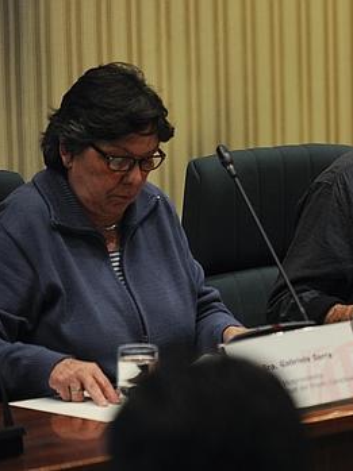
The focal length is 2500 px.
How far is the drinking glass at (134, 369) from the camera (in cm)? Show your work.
Edges: (126, 343), (126, 397)
Actual size ≈ 8.4 cm
Apparent size = 397 - 343 = 54 px
Depth = focal length * actual size / apparent size = 2500 * 8.4 / 54 = 388.9 cm
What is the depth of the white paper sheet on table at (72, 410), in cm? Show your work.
Edges: (12, 402), (115, 415)
Actual size ≈ 17.9 cm
Apparent size = sqrt((115 - 12)^2 + (415 - 402)^2) = 104 px
Depth = focal length * actual size / apparent size = 2500 * 17.9 / 104 = 430.3 cm
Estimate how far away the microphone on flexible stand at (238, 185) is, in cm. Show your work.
Edges: (221, 144), (235, 341)
Actual size ≈ 32.7 cm
Apparent size = sqrt((235 - 221)^2 + (341 - 144)^2) = 197 px
Depth = focal length * actual size / apparent size = 2500 * 32.7 / 197 = 415.0 cm
